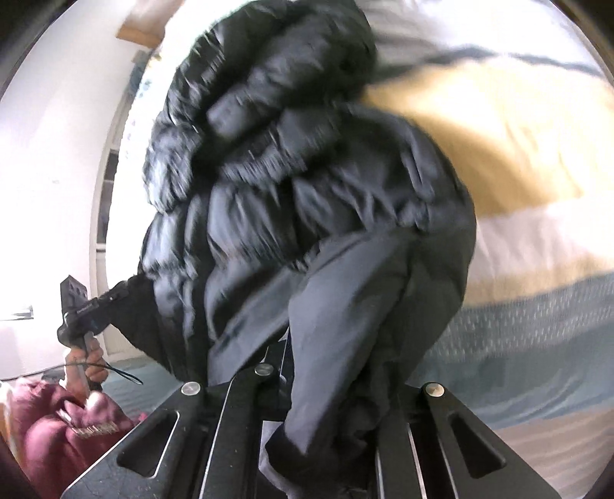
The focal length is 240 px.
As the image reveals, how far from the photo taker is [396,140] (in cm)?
14.3

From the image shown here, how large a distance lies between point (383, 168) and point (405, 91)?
121 mm

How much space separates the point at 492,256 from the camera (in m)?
0.148

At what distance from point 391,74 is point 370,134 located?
0.119 metres

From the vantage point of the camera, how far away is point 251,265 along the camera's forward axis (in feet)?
0.576

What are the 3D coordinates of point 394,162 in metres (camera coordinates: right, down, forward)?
(0.054, -0.067, 0.141)

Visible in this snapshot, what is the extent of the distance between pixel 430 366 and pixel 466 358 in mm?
35

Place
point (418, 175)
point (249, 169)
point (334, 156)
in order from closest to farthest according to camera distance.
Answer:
1. point (418, 175)
2. point (334, 156)
3. point (249, 169)

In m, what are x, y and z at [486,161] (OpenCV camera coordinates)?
(0.144, -0.084, 0.144)

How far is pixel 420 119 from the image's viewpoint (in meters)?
0.172

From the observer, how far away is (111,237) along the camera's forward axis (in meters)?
0.780

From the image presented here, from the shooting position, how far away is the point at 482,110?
0.455 feet

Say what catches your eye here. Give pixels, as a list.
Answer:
- white wall (50,146)

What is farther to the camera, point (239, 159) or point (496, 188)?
point (239, 159)

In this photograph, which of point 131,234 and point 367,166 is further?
point 131,234

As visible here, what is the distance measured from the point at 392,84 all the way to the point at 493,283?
212 millimetres

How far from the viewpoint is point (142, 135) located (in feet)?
2.179

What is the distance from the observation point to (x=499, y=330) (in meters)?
0.144
